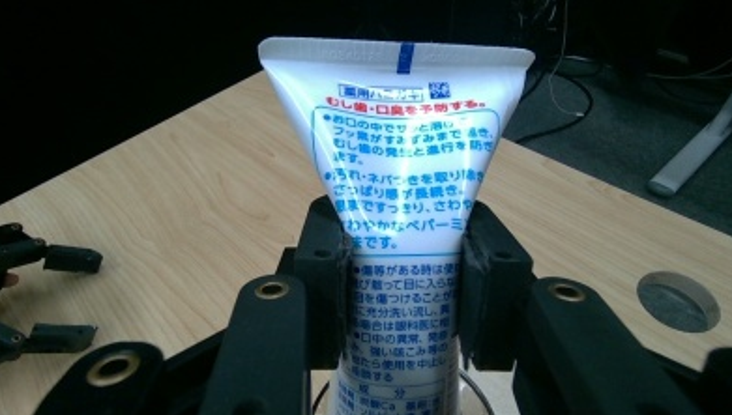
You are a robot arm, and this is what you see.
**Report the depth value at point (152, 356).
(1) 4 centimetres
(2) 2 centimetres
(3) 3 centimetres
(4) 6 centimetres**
(4)

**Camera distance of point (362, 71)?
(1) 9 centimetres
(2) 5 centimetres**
(1)

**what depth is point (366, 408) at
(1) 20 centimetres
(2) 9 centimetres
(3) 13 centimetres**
(2)

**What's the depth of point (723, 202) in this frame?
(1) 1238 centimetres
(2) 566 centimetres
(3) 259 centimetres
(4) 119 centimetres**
(4)

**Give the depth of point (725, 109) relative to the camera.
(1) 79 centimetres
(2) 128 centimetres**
(2)

